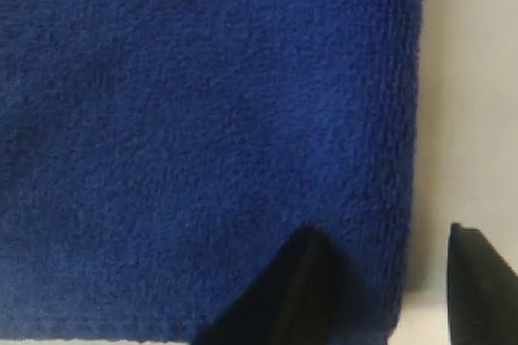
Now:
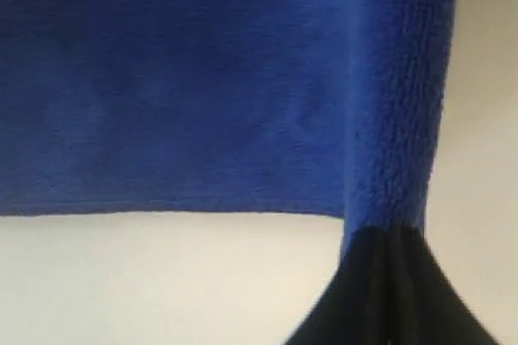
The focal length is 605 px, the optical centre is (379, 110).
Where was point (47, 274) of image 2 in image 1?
out of view
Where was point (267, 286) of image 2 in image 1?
out of view
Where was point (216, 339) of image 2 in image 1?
out of view
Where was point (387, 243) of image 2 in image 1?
on the gripper
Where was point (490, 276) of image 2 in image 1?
out of view
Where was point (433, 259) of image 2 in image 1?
on the gripper
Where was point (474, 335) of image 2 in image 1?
on the gripper
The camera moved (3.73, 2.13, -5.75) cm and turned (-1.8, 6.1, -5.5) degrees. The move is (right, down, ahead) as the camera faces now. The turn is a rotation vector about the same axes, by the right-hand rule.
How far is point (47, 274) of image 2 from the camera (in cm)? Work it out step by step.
Match in image 1: out of view, so can't triangulate
Depth by eye ≈ 19.3 cm
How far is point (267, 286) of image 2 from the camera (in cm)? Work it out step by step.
Match in image 1: out of view, so can't triangulate
Depth by eye ≈ 19.9 cm
